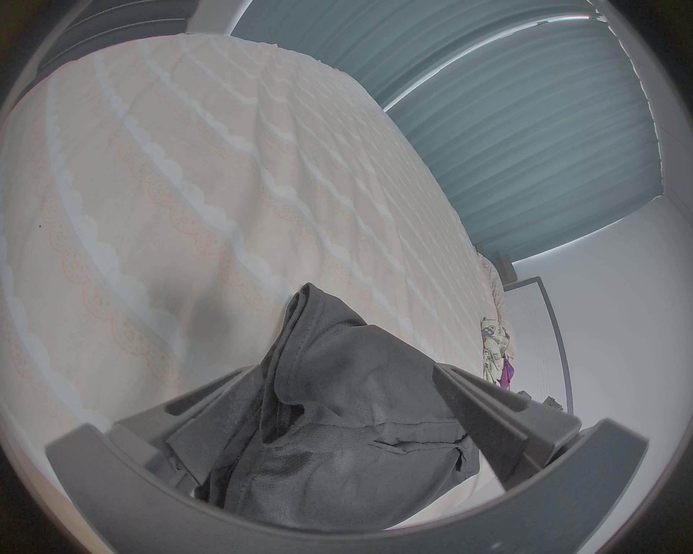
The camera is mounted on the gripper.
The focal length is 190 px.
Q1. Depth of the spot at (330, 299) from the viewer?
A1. 151 mm

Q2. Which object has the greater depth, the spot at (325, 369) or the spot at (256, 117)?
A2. the spot at (256, 117)

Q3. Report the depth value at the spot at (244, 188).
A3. 144 mm

